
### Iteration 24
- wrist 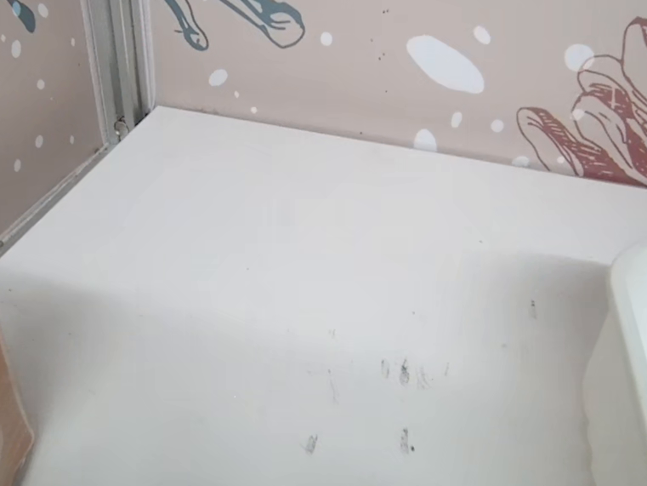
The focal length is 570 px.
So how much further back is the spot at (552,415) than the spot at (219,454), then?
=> 4 centimetres
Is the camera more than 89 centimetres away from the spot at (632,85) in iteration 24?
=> nope
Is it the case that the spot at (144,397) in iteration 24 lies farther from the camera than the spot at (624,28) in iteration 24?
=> nope

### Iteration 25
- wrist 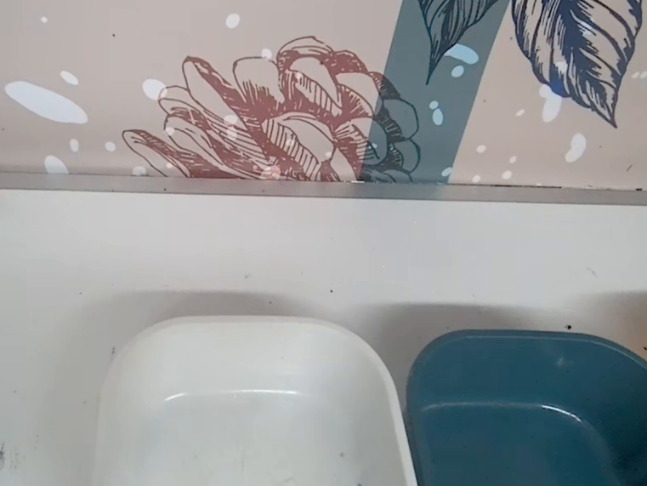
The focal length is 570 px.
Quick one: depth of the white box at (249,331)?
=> 34 centimetres
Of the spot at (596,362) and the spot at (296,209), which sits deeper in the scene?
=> the spot at (296,209)
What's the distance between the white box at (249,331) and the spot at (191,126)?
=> 22 centimetres

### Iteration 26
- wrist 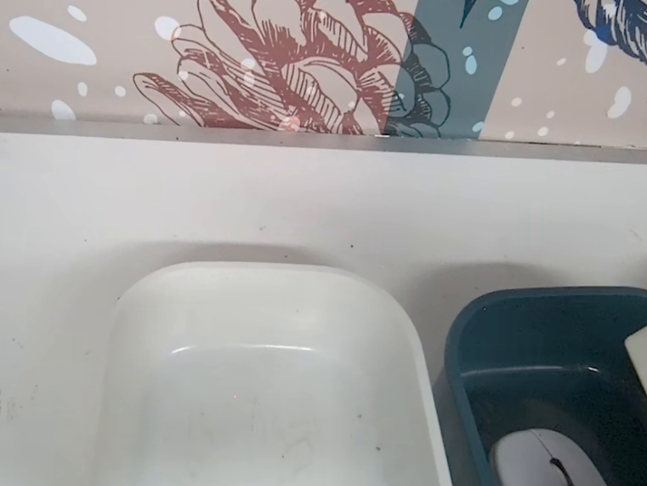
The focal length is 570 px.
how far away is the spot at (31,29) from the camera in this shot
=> 42 centimetres
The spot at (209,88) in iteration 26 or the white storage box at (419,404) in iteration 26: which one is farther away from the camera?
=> the spot at (209,88) in iteration 26

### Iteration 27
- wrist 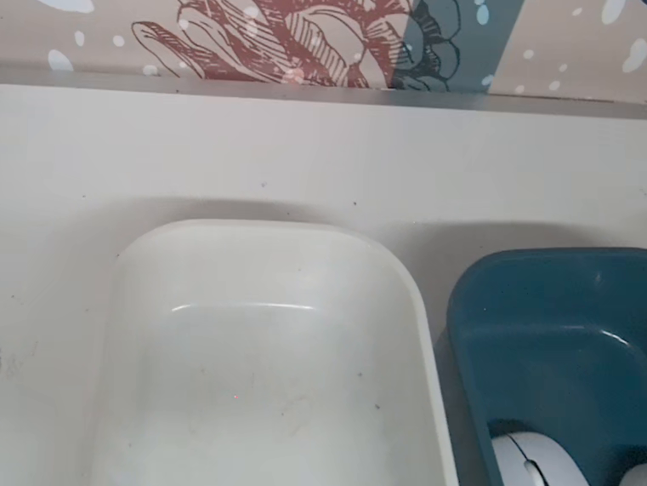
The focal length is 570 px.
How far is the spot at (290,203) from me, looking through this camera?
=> 41 centimetres
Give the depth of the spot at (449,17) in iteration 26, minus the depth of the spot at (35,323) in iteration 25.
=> 9 centimetres
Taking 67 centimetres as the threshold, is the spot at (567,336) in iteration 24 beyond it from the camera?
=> nope
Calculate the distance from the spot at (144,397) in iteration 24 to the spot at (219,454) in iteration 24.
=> 5 centimetres
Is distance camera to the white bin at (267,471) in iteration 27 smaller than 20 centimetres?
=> nope
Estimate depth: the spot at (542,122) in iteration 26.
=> 55 centimetres
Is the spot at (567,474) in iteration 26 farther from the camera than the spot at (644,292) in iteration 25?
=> nope
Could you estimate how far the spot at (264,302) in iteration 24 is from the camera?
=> 31 centimetres
